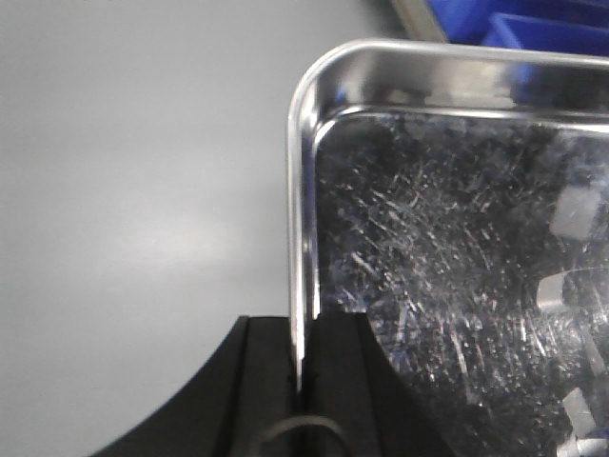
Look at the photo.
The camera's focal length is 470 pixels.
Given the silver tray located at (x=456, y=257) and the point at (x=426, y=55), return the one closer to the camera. point at (x=426, y=55)
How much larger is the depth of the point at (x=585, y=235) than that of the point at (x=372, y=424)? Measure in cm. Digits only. 8.5
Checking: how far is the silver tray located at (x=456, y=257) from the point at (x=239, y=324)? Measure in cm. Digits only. 7.7
